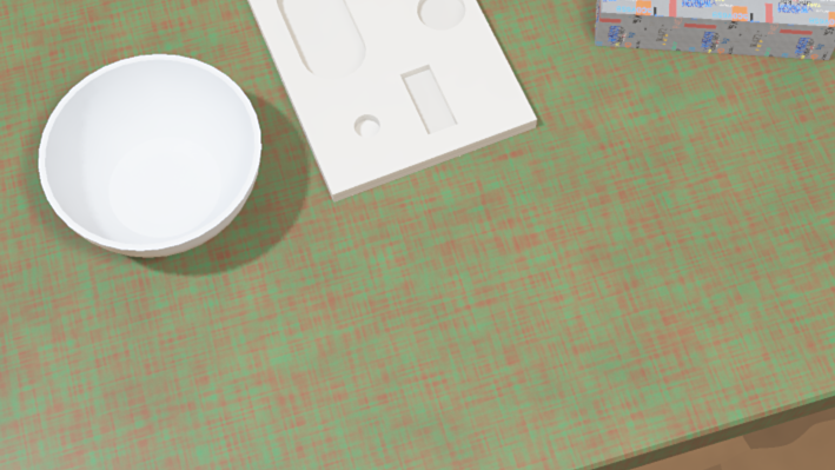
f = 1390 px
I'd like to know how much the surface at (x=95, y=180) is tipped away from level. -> Approx. 43 deg.
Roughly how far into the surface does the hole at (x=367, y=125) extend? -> Approx. 7 millimeters.
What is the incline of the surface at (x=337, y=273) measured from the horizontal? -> Approx. 0 deg.
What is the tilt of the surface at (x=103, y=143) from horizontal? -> Approx. 50 deg.
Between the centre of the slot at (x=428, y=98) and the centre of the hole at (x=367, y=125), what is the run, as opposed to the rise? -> Approx. 37 millimeters.
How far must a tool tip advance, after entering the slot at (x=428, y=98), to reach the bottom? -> Approx. 6 millimeters.
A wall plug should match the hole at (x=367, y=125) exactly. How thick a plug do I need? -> Approx. 15 millimeters.
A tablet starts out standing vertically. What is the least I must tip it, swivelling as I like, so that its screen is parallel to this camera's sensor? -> Approx. 65 deg.
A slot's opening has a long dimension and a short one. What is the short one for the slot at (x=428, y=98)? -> Approx. 18 millimeters.
